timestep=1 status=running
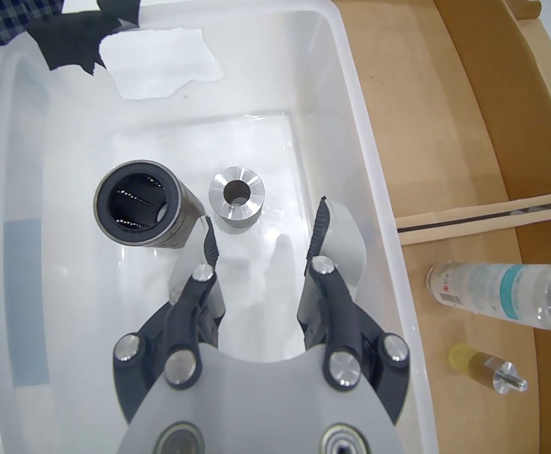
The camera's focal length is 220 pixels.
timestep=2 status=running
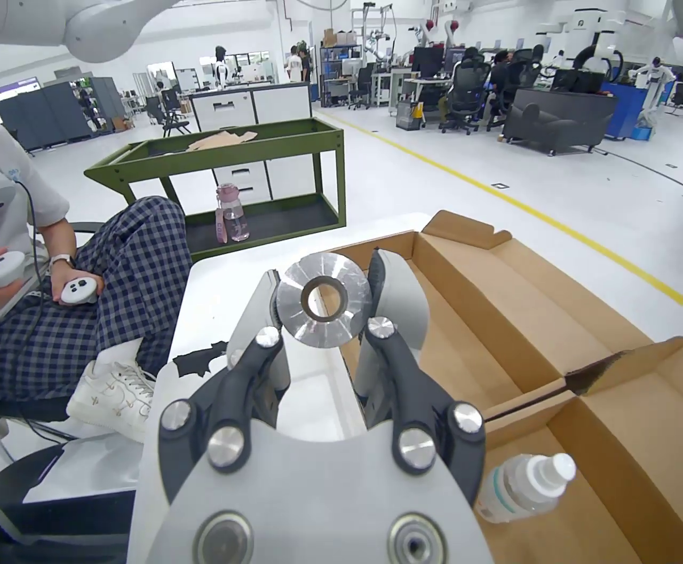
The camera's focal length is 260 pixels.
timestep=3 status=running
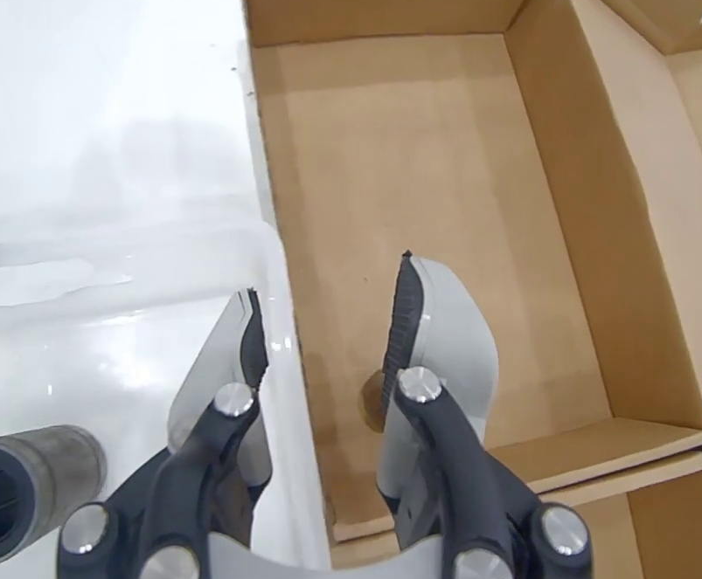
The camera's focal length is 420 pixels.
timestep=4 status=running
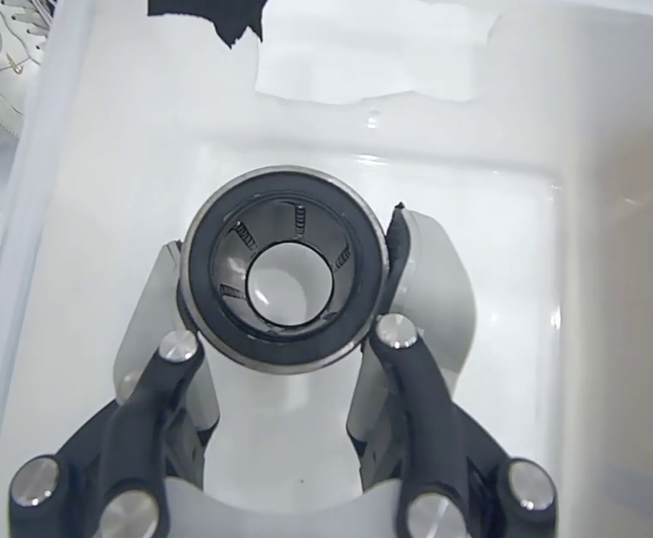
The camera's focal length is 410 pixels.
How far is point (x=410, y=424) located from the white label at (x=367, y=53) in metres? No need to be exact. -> 0.11
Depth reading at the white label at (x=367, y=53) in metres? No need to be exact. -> 0.12
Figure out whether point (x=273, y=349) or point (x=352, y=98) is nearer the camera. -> point (x=273, y=349)
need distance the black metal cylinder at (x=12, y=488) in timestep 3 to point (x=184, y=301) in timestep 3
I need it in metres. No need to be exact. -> 0.12
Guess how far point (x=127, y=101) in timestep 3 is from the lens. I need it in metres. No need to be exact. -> 0.28
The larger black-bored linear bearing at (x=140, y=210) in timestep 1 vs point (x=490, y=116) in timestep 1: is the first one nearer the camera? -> Yes.
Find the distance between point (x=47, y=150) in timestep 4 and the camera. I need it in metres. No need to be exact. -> 0.09
